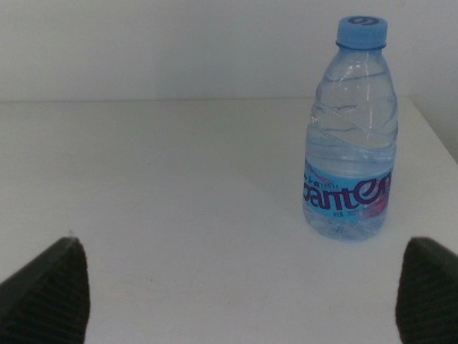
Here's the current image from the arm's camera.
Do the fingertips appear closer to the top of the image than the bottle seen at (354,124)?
No.
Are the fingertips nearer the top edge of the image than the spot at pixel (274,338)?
Yes.
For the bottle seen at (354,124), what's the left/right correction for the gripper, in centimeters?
Right 9 cm.
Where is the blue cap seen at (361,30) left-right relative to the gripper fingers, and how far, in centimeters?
Right 9 cm.
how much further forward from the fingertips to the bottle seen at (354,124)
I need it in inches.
10 in.
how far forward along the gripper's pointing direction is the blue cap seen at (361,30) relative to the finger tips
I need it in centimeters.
24 cm.
